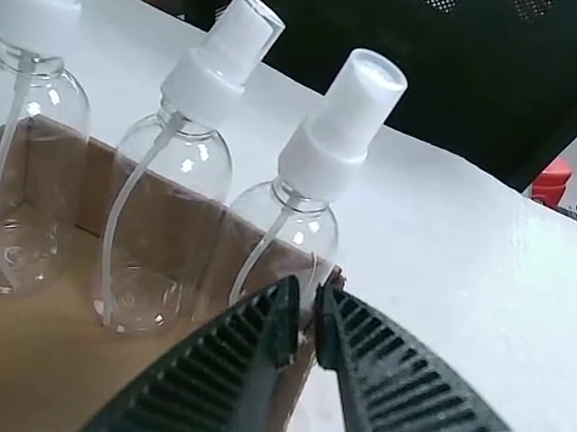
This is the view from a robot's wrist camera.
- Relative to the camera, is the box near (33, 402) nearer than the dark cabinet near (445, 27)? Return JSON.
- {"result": true}
